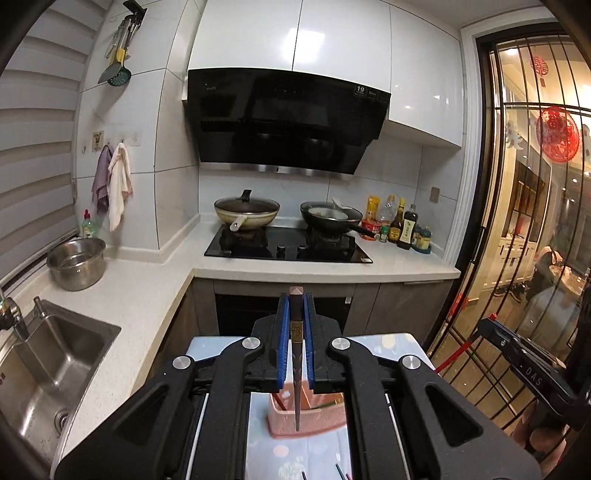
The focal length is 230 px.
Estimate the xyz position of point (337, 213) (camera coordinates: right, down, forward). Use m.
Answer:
(0.204, -0.129, 1.108)

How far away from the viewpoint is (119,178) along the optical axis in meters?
0.62

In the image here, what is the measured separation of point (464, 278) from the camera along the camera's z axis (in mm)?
1035

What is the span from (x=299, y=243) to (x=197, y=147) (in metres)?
0.79

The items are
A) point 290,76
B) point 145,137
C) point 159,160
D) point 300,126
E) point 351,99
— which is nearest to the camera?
point 145,137

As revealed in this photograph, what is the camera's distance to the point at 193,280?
0.83 metres

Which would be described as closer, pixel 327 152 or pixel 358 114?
pixel 358 114

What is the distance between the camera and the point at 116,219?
63.2 cm

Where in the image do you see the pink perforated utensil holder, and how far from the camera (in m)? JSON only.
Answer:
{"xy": [306, 421], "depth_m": 0.296}

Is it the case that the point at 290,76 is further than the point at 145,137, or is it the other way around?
the point at 290,76

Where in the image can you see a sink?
(44, 365)

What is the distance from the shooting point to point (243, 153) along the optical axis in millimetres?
1137

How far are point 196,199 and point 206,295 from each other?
642mm

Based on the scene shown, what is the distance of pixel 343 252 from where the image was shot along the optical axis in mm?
1089

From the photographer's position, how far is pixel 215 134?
101.4 cm

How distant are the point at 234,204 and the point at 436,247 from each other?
46.50 inches

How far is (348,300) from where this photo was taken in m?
0.97

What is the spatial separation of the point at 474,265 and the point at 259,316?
1.13 metres

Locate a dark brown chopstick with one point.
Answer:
(296,369)

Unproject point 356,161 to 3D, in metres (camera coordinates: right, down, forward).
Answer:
(0.339, -0.441, 1.194)
